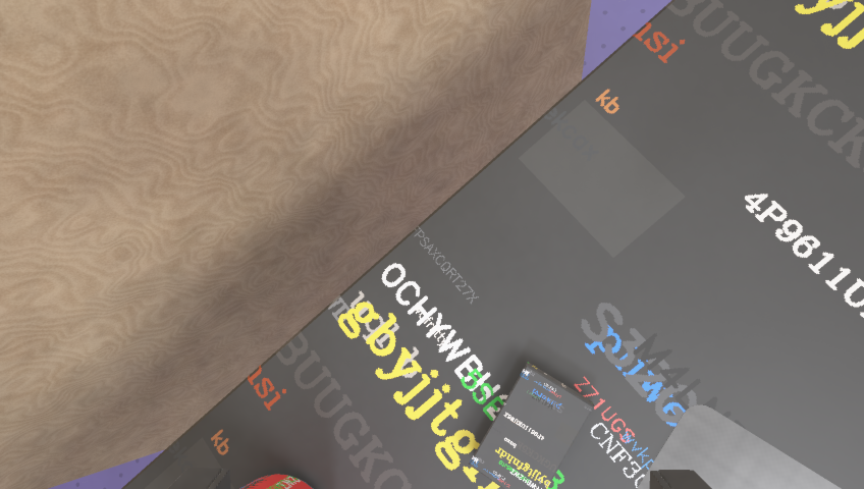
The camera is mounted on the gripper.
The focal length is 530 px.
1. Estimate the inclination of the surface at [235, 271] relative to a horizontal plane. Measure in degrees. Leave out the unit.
90
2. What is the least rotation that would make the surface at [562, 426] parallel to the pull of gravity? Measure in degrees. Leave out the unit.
90
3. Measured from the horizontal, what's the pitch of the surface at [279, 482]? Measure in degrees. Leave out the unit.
90
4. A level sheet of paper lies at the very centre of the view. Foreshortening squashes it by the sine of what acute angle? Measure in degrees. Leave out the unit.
75
